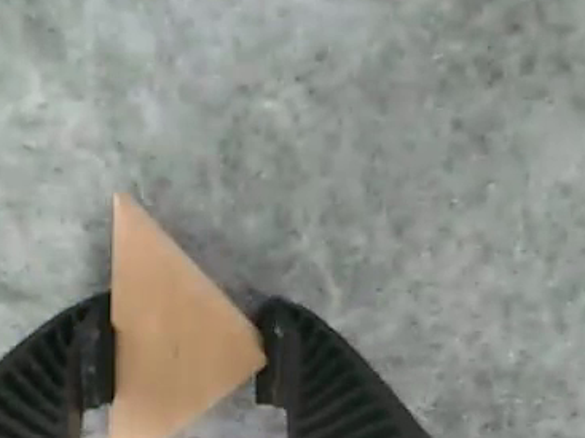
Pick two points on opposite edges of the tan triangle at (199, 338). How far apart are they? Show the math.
Real span ≈ 2.2 cm
Edge pixels: (116, 336), (256, 340)
Apparent span = √((256 − 116)² + (340 − 336)²) = 140 px
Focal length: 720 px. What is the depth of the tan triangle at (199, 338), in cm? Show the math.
Distance = focal length × real span / apparent span = 720 × 2.2 / 140 = 11.3 cm
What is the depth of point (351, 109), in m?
0.111
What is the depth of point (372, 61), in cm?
10.9
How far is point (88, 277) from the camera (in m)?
0.115
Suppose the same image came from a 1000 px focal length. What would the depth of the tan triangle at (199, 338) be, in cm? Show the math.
Distance = focal length × real span / apparent span = 1000 × 2.2 / 140 = 15.7 cm
